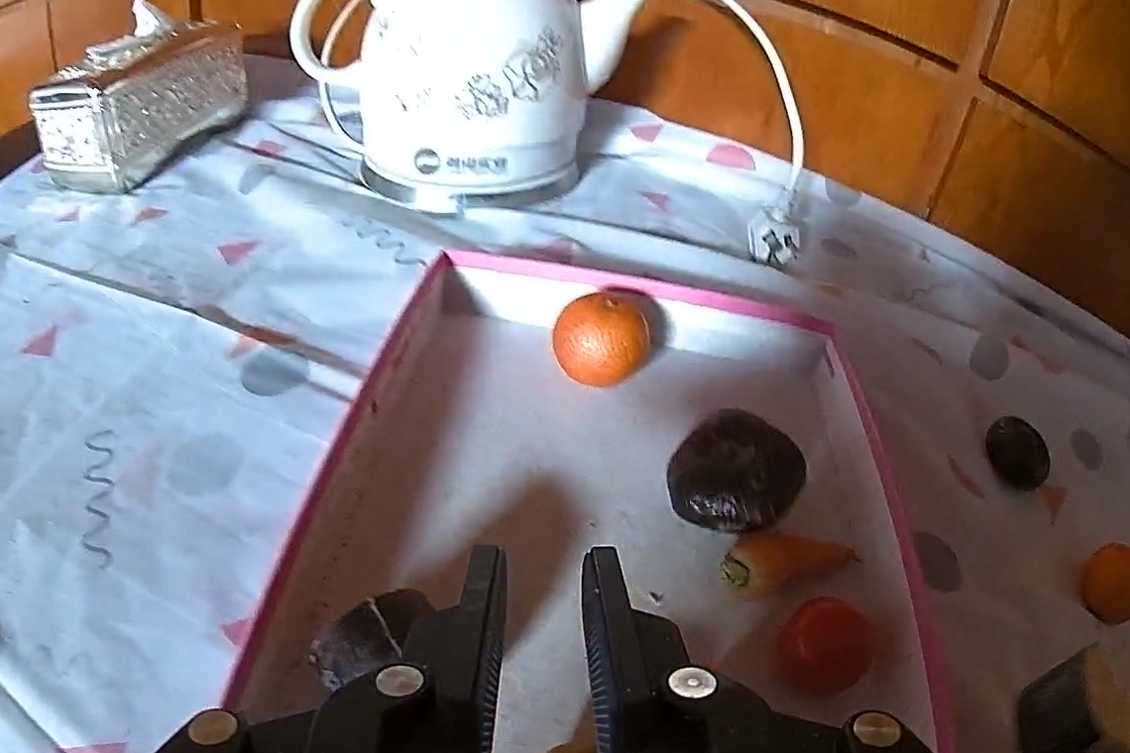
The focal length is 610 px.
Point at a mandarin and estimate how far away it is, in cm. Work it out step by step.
Location: (602, 339)
Opposite edges: (557, 361), (646, 316)
Size in the image = sqrt((646 - 557)**2 + (361 - 316)**2) = 100 px
Physical size ~ 4.0 cm
Depth = focal length * physical size / size in the image = 610 * 4.0 / 100 = 24.4 cm
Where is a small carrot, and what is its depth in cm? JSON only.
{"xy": [788, 562], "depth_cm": 17.6}
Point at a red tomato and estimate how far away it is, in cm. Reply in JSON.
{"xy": [825, 644], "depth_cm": 15.3}
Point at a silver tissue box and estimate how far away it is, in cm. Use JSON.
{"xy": [139, 109], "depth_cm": 34.0}
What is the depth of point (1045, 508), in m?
0.24
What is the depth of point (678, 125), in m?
0.42
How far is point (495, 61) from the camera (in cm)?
30.1
